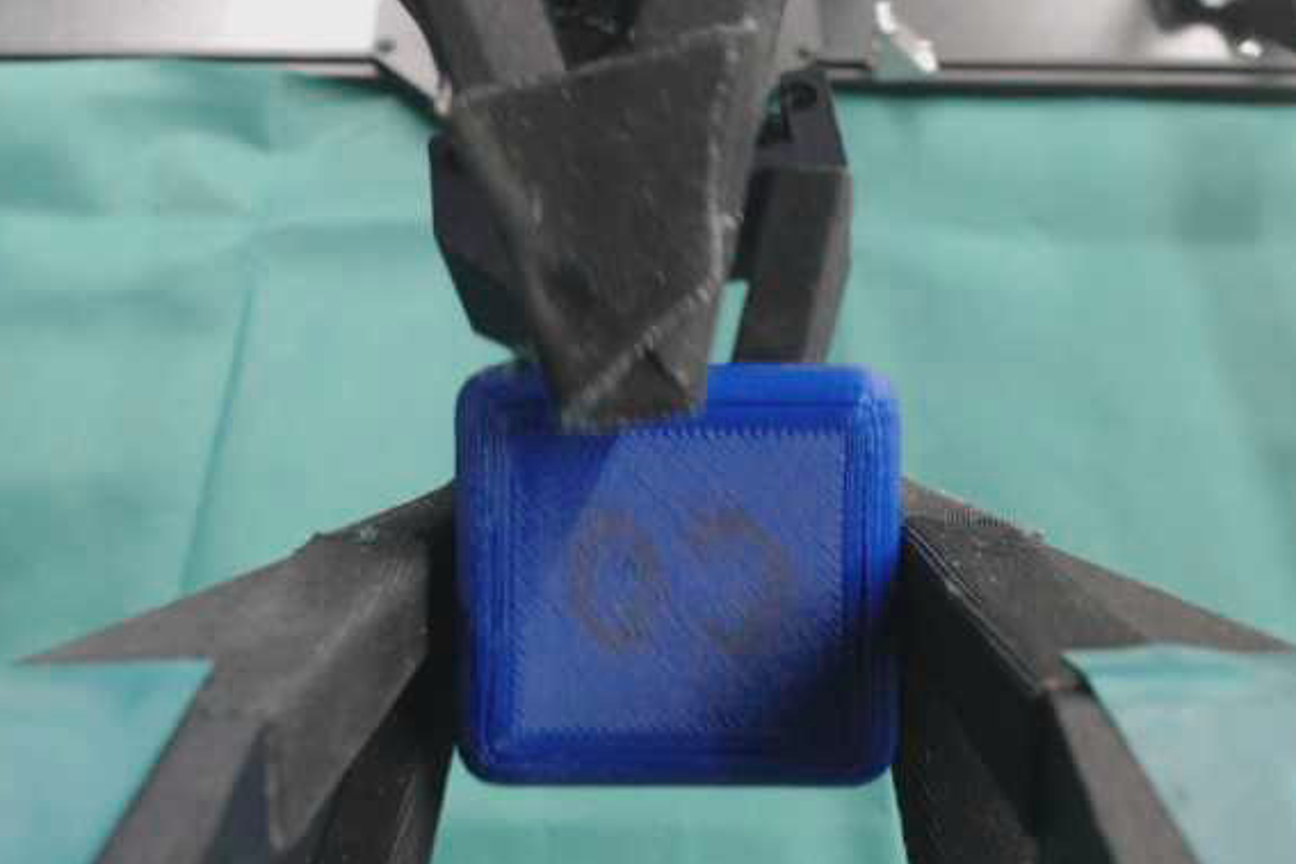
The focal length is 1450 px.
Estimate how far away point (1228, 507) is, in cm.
53.1
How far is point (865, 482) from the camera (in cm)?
14.1
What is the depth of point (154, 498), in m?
0.519
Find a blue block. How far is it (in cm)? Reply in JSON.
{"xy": [592, 609], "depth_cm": 14.0}
